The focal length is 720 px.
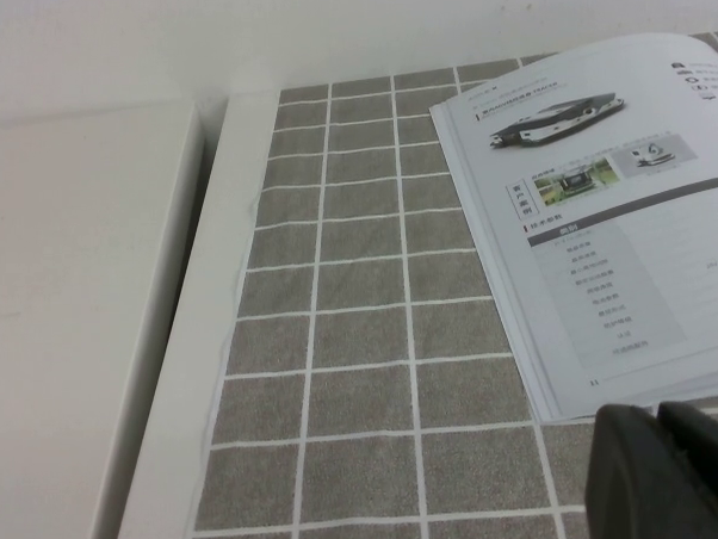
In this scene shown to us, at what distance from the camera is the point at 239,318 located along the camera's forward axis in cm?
38.2

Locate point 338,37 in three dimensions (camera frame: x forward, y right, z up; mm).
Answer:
(547, -16, 175)

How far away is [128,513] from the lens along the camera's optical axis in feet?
0.997

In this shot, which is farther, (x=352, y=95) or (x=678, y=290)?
(x=352, y=95)

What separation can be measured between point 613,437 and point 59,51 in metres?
0.551

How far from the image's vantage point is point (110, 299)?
1.347 feet

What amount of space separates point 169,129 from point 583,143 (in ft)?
1.006

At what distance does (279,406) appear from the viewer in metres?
0.333

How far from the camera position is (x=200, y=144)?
1.870ft

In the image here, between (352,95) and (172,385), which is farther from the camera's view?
(352,95)

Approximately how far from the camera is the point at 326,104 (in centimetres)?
55.1

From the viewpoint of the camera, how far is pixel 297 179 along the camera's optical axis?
1.565 feet

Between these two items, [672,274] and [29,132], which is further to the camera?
[29,132]

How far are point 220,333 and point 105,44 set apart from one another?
28.8cm

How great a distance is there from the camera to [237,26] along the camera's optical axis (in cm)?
53.8

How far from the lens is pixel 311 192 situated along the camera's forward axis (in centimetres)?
46.4

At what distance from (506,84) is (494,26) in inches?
2.31

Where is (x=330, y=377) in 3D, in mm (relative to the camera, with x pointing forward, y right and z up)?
(342, -13, -52)

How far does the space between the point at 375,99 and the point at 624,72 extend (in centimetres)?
17.7

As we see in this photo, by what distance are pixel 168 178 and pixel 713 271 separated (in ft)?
1.135

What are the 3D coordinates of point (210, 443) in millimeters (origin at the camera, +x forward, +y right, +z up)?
(323, -66, -78)
